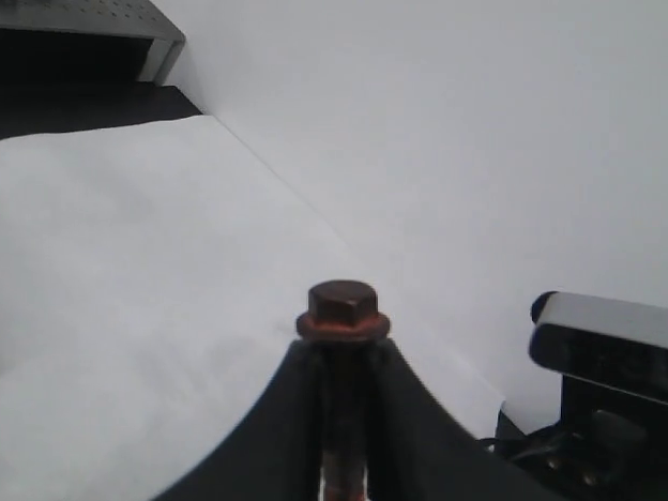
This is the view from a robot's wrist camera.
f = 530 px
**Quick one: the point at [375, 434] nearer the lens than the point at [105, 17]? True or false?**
True

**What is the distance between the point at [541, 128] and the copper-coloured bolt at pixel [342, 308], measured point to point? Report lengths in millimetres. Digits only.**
526

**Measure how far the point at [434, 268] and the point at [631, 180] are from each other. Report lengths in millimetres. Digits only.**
237

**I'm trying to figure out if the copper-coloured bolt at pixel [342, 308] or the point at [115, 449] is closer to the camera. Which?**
copper-coloured bolt at pixel [342, 308]

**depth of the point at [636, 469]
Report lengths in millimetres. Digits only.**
198

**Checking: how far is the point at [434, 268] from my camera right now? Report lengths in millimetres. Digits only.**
670

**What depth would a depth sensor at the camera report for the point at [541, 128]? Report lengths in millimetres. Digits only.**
564

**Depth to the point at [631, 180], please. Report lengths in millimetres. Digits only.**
546

